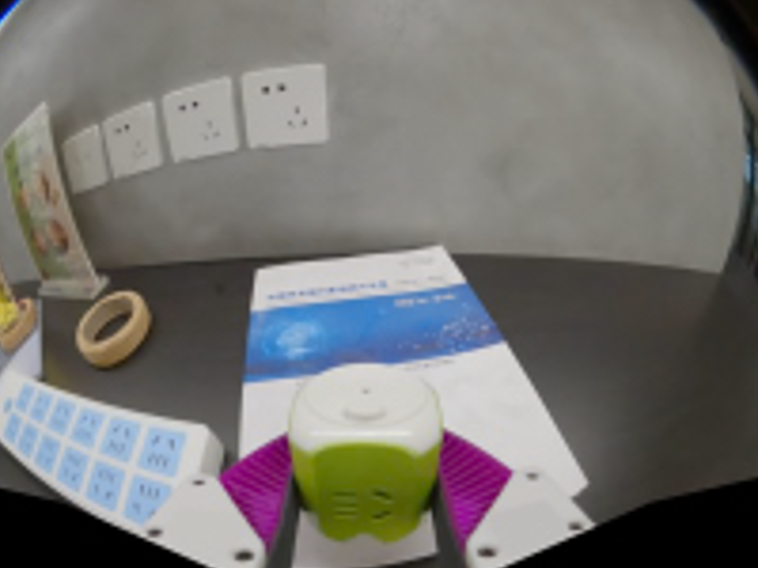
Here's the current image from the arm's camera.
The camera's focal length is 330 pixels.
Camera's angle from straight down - 53°
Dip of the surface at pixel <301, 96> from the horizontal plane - 88°
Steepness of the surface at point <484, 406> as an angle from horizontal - 2°
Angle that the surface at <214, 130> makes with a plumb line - 1°
